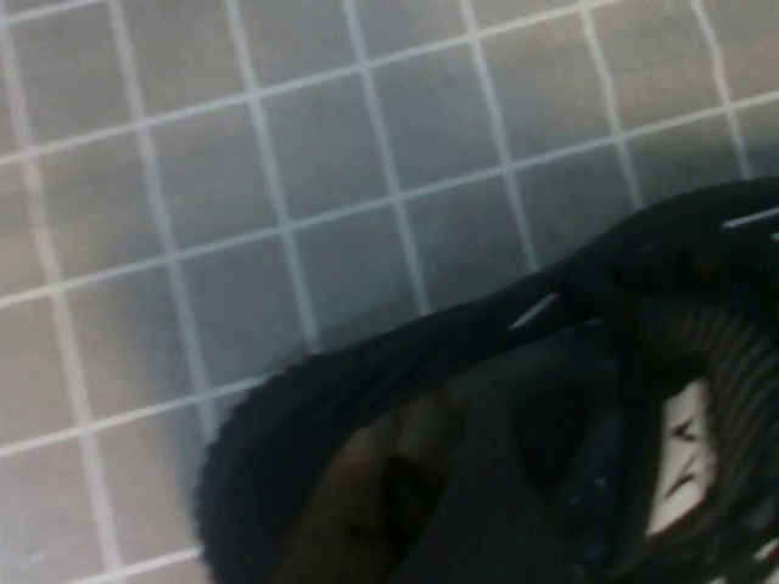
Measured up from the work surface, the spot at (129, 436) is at 0 mm.
